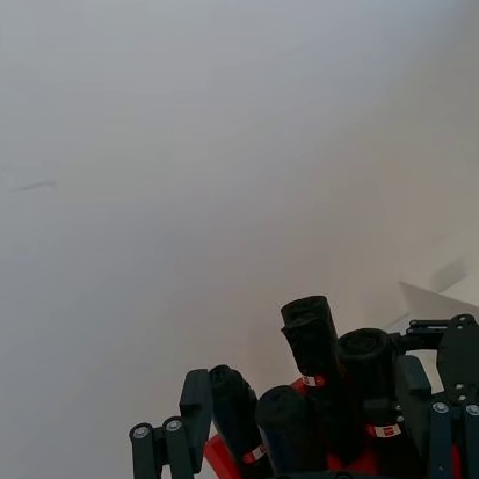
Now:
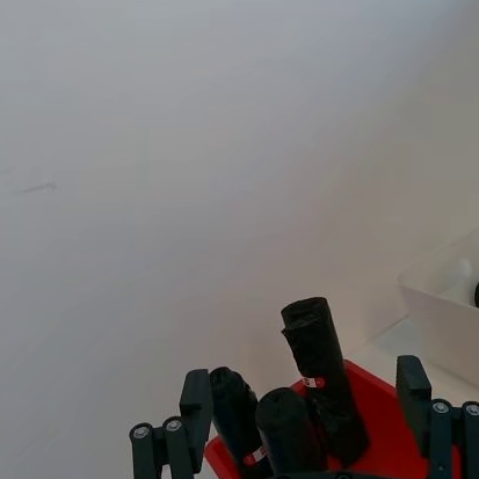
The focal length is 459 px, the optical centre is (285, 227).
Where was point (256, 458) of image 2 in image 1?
[256, 457]
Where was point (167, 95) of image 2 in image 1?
[167, 92]
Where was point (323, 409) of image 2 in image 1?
[322, 408]
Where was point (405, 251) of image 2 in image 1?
[406, 249]
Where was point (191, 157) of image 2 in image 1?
[191, 154]
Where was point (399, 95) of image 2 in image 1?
[400, 92]
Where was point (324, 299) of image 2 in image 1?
[324, 298]
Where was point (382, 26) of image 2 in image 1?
[383, 22]
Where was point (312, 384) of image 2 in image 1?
[312, 383]
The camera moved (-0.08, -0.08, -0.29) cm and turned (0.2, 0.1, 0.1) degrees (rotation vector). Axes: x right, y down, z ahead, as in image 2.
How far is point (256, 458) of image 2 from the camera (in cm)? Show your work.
Same point in image 1: (256, 457)
Lens distortion: small
Corrected for the turn = (256, 457) rotated by (-0.2, -0.1, -0.1) degrees = (256, 459)
Shift in y = 459 − 458 = 1 px, too small to triangulate
Depth by eye ≈ 37.4 cm
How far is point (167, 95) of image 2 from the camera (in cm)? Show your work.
Same point in image 1: (167, 92)
Lens distortion: small
Corrected for the turn = (167, 92) rotated by (-0.2, -0.1, -0.1) degrees = (166, 94)
Shift in x = 166 − 167 = -1 px, too small to triangulate
Depth by eye ≈ 48.6 cm
